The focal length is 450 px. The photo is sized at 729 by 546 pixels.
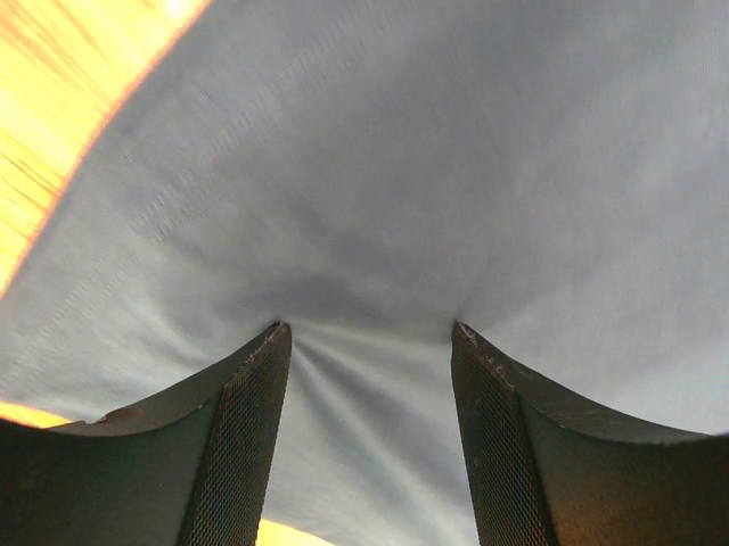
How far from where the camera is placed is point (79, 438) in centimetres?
4.3

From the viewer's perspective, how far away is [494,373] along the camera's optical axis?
0.329 feet

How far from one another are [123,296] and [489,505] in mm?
124

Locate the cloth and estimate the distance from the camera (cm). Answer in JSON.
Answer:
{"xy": [399, 171], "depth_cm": 12.6}

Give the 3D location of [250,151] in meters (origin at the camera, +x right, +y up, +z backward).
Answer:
(-0.033, 0.034, -0.121)

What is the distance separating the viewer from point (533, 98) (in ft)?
0.39

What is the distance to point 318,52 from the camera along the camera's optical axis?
110mm

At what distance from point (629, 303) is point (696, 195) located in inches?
1.57

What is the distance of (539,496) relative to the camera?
0.07 metres

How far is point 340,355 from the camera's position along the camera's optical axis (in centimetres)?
15.8

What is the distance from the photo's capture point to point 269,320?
0.15m

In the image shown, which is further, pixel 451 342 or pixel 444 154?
pixel 451 342

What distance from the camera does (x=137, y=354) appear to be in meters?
0.15

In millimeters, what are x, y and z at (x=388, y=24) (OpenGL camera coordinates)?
(4, 61, -107)

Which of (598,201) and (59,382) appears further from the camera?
(59,382)

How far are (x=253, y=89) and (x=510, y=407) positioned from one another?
0.319 ft

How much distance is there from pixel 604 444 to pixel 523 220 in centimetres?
9.3

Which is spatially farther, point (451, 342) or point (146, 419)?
point (451, 342)
